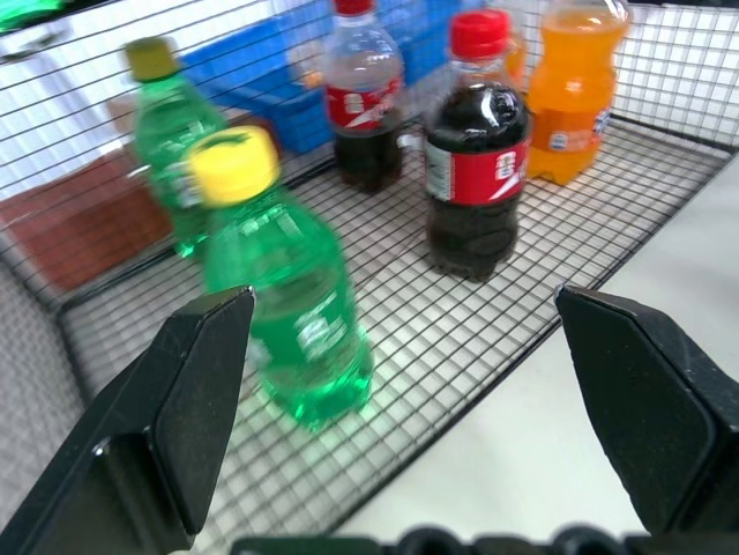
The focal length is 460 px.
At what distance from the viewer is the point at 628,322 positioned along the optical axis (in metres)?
0.08

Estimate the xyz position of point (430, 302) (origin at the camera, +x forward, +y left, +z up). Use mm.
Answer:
(314, -42, -16)

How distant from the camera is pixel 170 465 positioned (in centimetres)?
6.2

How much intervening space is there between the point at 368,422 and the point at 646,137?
0.37 m

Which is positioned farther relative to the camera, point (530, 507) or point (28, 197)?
point (28, 197)

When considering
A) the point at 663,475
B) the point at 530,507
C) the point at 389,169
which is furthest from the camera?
the point at 389,169

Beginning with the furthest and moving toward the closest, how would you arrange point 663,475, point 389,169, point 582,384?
point 389,169, point 582,384, point 663,475

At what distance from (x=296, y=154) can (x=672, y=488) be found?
439 mm

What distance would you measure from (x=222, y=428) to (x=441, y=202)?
22.9 centimetres

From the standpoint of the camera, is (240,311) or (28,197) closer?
(240,311)

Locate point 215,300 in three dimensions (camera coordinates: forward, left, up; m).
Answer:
(0.089, 0.030, -0.004)

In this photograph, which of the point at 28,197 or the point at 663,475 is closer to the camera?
the point at 663,475

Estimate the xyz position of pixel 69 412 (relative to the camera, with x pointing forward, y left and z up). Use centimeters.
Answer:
(27.8, 18.4, -8.2)

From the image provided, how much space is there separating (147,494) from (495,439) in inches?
8.41

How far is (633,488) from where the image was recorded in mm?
77

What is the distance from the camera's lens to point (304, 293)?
17.7 centimetres

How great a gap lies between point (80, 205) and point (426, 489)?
0.32 m

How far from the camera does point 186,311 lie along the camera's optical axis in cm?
8.1

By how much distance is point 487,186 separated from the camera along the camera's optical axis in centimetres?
26.1

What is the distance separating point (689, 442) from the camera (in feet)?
0.21

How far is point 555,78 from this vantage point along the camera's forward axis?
32.7 centimetres

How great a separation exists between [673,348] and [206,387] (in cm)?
7.5

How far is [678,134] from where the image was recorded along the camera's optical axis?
0.41 metres
